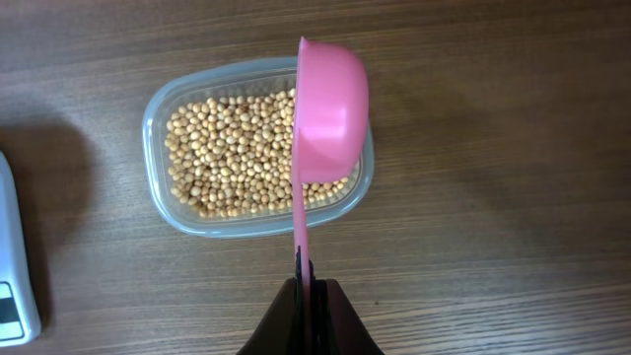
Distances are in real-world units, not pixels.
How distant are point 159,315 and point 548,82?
41.8 centimetres

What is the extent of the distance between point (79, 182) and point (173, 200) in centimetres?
14.2

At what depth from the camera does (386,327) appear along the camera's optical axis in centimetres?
29.2

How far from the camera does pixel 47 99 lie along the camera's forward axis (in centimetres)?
30.1

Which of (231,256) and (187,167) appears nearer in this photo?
(187,167)

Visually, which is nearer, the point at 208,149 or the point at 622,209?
the point at 208,149

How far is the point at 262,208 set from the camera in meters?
0.250

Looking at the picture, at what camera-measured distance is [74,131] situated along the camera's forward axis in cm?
30.0

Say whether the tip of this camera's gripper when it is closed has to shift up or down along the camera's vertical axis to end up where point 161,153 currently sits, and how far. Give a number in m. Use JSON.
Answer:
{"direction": "up", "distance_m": 0.052}

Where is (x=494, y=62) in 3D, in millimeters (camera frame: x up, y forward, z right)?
(104, 288, 166)

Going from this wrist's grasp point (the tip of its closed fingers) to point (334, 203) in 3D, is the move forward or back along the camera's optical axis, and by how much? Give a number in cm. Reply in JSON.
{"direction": "forward", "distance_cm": 12.9}

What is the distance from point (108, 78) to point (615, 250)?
49.2 centimetres

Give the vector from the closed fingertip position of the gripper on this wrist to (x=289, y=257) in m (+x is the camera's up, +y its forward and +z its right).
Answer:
(-0.039, 0.200, -0.021)

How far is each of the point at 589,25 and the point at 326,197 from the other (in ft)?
0.935

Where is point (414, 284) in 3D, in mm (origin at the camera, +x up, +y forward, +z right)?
(-98, 291, 94)

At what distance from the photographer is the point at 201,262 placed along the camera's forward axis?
11.70 inches

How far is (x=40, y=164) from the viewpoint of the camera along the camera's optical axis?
0.301 meters

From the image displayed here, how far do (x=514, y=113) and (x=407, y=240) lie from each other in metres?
0.150

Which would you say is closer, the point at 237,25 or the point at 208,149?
the point at 208,149

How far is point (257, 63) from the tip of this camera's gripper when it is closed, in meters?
0.176

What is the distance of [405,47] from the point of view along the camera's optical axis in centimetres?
29.0

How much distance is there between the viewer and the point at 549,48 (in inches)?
11.28

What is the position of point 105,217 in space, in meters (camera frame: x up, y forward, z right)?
(-0.038, 0.300, -0.195)

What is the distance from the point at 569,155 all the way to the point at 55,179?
0.478 meters

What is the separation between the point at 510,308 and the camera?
0.288 m
